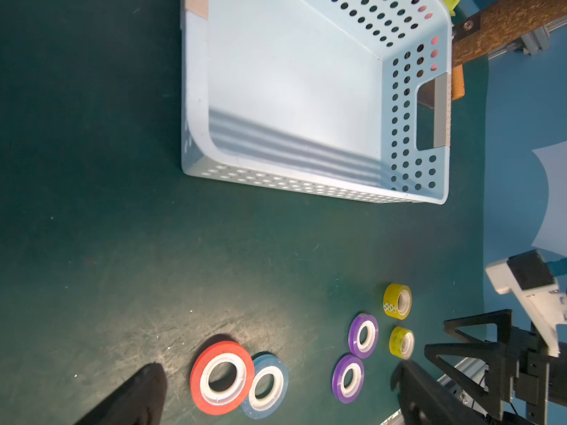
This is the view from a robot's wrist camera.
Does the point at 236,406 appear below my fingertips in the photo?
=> yes
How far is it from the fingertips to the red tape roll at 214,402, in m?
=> 0.151 metres
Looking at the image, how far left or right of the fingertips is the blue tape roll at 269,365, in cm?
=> 1.4 centimetres left
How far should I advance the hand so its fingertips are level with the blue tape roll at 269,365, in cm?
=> 8.8 centimetres
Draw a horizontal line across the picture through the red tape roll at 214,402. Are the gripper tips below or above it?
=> above
